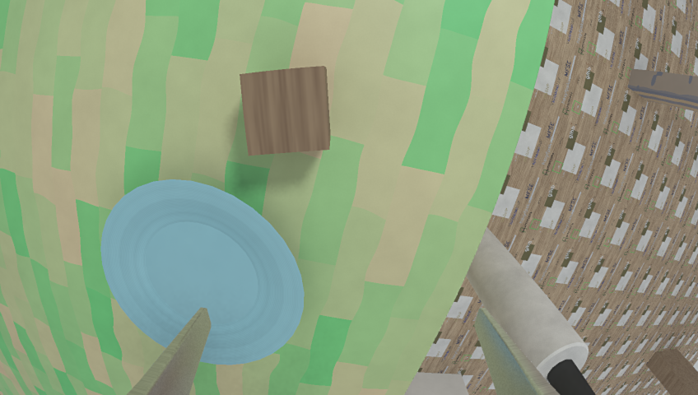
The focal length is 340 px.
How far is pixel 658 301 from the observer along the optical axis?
1.589 m

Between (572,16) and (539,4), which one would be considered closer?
(539,4)

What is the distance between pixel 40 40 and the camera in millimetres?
196

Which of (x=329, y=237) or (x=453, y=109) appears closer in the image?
(x=453, y=109)

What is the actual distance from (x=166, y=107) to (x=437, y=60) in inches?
8.07

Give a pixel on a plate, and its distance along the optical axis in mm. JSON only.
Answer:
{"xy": [202, 265], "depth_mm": 273}

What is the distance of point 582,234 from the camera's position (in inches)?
52.98

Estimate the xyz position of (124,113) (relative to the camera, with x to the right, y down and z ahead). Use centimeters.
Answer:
(-18.0, -6.7, 22.8)

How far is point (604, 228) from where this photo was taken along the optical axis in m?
1.342

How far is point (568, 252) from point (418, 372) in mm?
957

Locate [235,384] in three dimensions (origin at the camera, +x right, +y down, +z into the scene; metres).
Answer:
(-0.129, 0.213, 0.334)

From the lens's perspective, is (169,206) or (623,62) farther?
(623,62)

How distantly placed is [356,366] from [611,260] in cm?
176.3

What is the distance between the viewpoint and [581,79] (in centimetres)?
109.7

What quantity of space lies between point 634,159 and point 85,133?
187.5 centimetres

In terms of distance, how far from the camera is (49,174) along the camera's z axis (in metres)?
0.240

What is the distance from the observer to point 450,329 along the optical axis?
4.876ft

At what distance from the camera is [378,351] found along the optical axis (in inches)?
12.58

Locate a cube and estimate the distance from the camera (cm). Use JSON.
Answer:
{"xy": [286, 110], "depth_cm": 18.9}
